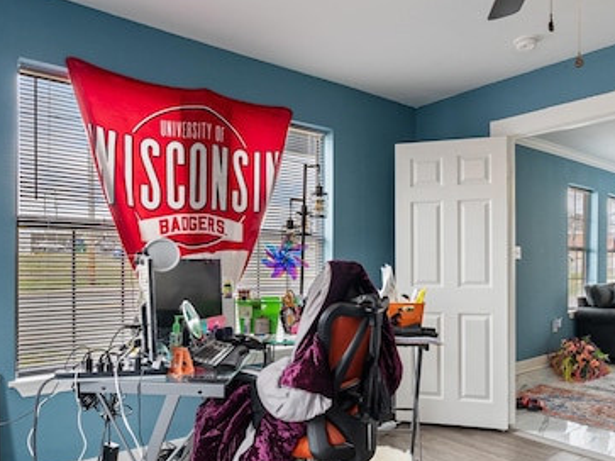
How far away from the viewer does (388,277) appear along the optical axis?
2652mm

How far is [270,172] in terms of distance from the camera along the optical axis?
130 inches

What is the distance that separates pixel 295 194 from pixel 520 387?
305 centimetres

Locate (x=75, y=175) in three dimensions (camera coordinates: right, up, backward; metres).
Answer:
(-1.29, 0.30, -2.69)

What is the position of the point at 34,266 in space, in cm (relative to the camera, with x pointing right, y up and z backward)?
(-144, -20, -253)

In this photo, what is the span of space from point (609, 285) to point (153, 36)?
5.90m

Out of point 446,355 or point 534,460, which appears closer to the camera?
point 534,460

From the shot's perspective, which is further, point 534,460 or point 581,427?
point 581,427

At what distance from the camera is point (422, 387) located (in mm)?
3630

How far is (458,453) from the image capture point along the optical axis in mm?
2973

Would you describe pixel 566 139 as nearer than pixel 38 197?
No

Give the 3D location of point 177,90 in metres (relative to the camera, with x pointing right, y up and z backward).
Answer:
(-0.79, 0.84, -2.97)

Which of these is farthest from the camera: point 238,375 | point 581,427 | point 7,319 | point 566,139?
point 566,139

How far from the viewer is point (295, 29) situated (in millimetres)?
2965

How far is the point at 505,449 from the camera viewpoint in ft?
9.91

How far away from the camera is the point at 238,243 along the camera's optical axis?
3.15 m

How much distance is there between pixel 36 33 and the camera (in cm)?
256

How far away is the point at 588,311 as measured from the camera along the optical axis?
225 inches

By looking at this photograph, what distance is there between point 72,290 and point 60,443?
81cm

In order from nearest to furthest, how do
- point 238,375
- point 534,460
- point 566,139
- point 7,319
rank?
point 238,375, point 7,319, point 534,460, point 566,139

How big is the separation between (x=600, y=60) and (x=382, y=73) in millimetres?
1437

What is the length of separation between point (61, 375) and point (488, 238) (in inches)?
118

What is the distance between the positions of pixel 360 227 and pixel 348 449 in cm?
229
